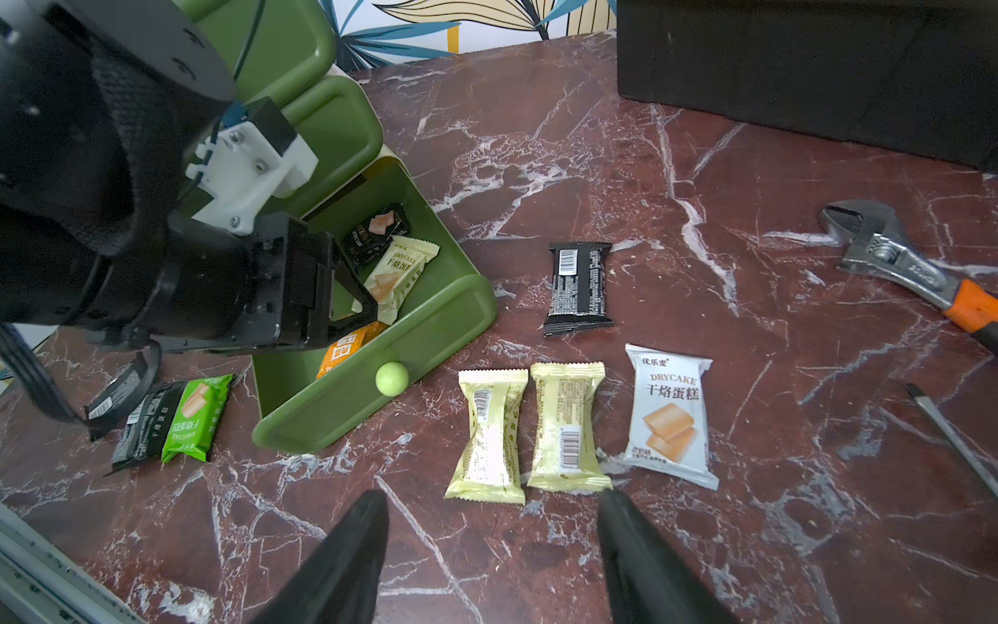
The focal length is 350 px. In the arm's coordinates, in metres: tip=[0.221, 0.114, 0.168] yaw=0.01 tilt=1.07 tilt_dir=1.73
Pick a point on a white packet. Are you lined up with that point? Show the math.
White packet: at (667, 443)
Spot straight below the gripper: (556, 536)
Gap right in the image ≈ 0.074 m
Gap up in the image ≈ 0.045 m
Image right, in the arm's axes = (cos(yaw), sin(yaw)) = (cos(0.01), sin(0.01)) = (1.000, 0.010)
Image up, in the arm's axes = (-sin(yaw), cos(yaw)) = (-0.010, 1.000)
Move = gap right * image right + gap up * image up = 0.074 * (1.000, 0.010) + 0.045 * (-0.010, 1.000) = (0.074, 0.046) m
New position = tip + move = (0.221, 0.114) + (0.074, 0.046) = (0.295, 0.160) m
Distance to move = sqrt(0.074^2 + 0.046^2) = 0.087 m
Lined up (within 0.02 m)? 0.087 >= 0.02, so no
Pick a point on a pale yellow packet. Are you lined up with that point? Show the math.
Pale yellow packet: at (486, 473)
Spot straight below the gripper: (556, 536)
Gap right in the image ≈ -0.041 m
Gap up in the image ≈ 0.032 m
Image right, in the arm's axes = (cos(yaw), sin(yaw)) = (cos(0.01), sin(0.01)) = (1.000, 0.010)
Image up, in the arm's axes = (-sin(yaw), cos(yaw)) = (-0.010, 1.000)
Move = gap right * image right + gap up * image up = -0.041 * (1.000, 0.010) + 0.032 * (-0.010, 1.000) = (-0.041, 0.032) m
New position = tip + move = (0.221, 0.114) + (-0.041, 0.032) = (0.180, 0.146) m
Distance to move = sqrt((-0.041)^2 + 0.032^2) = 0.052 m
Lined up (within 0.02 m)? 0.052 >= 0.02, so no
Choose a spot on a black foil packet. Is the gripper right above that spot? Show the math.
Black foil packet: at (365, 243)
Spot straight below the gripper: (556, 536)
Gap right in the image ≈ -0.171 m
Gap up in the image ≈ 0.243 m
Image right, in the arm's axes = (cos(yaw), sin(yaw)) = (cos(0.01), sin(0.01)) = (1.000, 0.010)
Image up, in the arm's axes = (-sin(yaw), cos(yaw)) = (-0.010, 1.000)
Move = gap right * image right + gap up * image up = -0.171 * (1.000, 0.010) + 0.243 * (-0.010, 1.000) = (-0.173, 0.241) m
New position = tip + move = (0.221, 0.114) + (-0.173, 0.241) = (0.048, 0.355) m
Distance to move = sqrt((-0.173)^2 + 0.241^2) = 0.297 m
Lined up (within 0.02 m)? 0.297 >= 0.02, so no
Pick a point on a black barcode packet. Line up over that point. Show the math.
Black barcode packet: at (577, 313)
Spot straight below the gripper: (556, 536)
Gap right in the image ≈ 0.031 m
Gap up in the image ≈ 0.140 m
Image right, in the arm's axes = (cos(yaw), sin(yaw)) = (cos(0.01), sin(0.01)) = (1.000, 0.010)
Image up, in the arm's axes = (-sin(yaw), cos(yaw)) = (-0.010, 1.000)
Move = gap right * image right + gap up * image up = 0.031 * (1.000, 0.010) + 0.140 * (-0.010, 1.000) = (0.030, 0.140) m
New position = tip + move = (0.221, 0.114) + (0.030, 0.140) = (0.251, 0.254) m
Distance to move = sqrt(0.030^2 + 0.140^2) = 0.143 m
Lined up before the move (within 0.02 m)? 0.143 >= 0.02, so no
